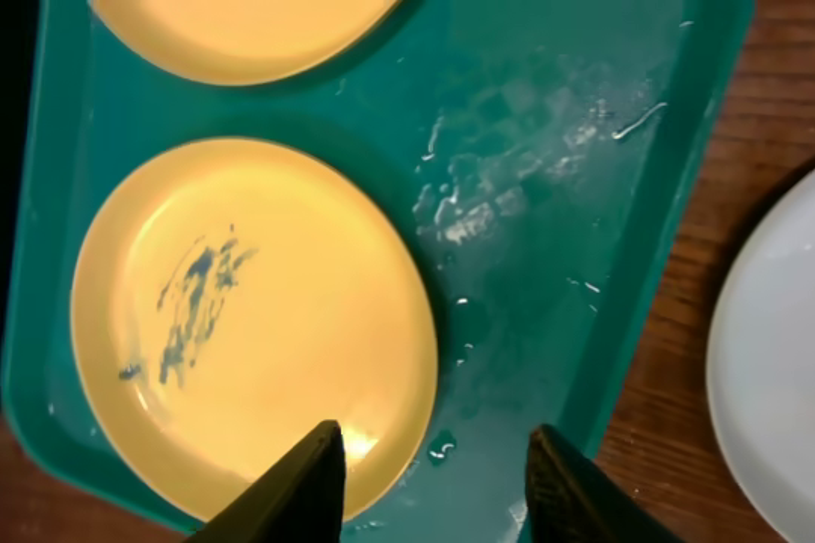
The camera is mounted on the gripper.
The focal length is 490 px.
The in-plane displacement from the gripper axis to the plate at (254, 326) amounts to 8.9 centimetres to the left and 5.4 centimetres down.
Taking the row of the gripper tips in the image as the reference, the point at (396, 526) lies below it.
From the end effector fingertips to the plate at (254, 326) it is 17.0 centimetres.
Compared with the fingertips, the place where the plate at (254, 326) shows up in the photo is higher.
